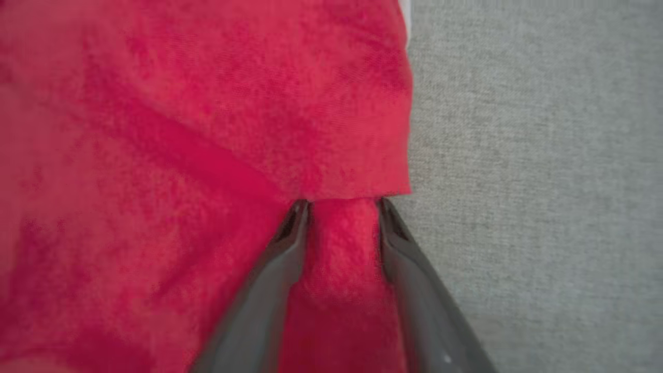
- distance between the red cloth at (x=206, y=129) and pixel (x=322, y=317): 8.5 cm
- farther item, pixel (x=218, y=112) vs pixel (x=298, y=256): pixel (x=218, y=112)
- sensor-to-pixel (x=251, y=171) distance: 10.3 cm
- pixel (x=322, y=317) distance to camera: 9.0 cm
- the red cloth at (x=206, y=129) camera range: 10.4 cm
